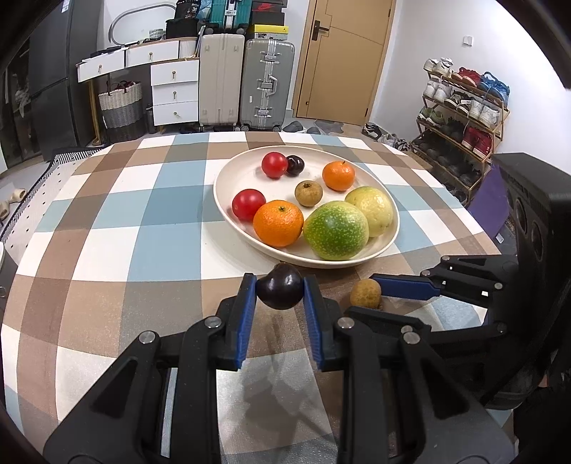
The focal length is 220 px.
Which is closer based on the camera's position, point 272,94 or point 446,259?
point 446,259

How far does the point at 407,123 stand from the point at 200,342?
313.0cm

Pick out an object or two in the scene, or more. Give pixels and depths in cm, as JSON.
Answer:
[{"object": "dark purple plum", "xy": [279, 291], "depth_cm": 11.2}, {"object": "checked table", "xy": [107, 228], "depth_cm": 22.1}, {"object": "small brown longan", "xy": [365, 293], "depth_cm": 17.9}, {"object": "cream round plate", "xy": [228, 200], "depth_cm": 27.1}]

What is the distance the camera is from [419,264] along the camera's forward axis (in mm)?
250

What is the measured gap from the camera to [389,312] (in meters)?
0.193

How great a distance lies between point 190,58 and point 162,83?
0.319 m

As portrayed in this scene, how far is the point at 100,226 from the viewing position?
22.0cm

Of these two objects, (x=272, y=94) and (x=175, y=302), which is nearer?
(x=175, y=302)

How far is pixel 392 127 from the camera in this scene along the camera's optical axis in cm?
262.2

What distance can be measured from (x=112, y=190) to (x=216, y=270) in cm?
23.9

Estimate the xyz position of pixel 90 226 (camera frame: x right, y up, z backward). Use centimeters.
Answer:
(-25.7, -0.3, -21.7)

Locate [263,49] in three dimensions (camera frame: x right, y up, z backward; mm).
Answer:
(-138, 1487, -1438)

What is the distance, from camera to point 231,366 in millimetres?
63

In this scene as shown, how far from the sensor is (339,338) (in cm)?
7.1

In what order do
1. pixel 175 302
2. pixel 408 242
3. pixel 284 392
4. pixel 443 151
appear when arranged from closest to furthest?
1. pixel 284 392
2. pixel 175 302
3. pixel 408 242
4. pixel 443 151

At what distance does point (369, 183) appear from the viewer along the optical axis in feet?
1.085

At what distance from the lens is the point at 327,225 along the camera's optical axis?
203mm

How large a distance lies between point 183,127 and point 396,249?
7.022 ft
